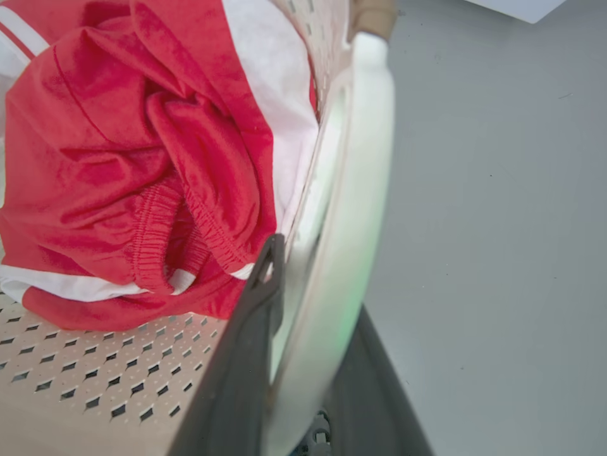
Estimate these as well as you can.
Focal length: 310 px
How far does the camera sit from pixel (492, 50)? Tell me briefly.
Close to 41.1 cm.
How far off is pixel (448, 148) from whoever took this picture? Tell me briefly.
Approximately 41.7 cm.
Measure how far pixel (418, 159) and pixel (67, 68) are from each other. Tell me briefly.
Best guess: 38.3 cm.
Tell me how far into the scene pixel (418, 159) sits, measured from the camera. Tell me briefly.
About 42.0 cm.
